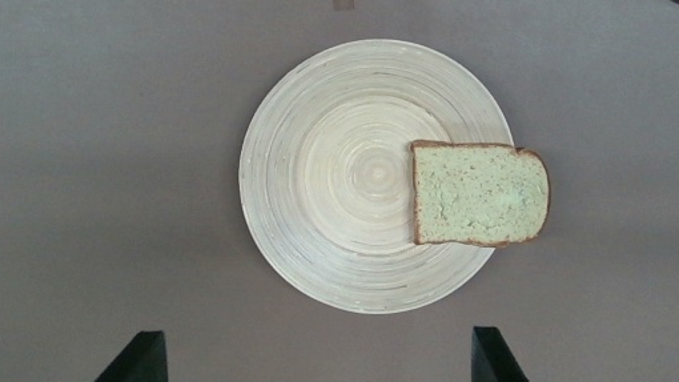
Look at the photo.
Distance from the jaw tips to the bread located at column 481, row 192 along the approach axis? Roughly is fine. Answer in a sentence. The along-axis distance from the fingertips to the bread located at column 481, row 192 works out to 38 cm.
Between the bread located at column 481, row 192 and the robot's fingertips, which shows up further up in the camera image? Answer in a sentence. The bread located at column 481, row 192 is further up in the camera image.
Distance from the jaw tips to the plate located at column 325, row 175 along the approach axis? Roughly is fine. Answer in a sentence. The along-axis distance from the fingertips to the plate located at column 325, row 175 works out to 42 cm.
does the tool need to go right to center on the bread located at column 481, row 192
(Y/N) Y
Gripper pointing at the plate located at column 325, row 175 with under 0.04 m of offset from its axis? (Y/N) Y
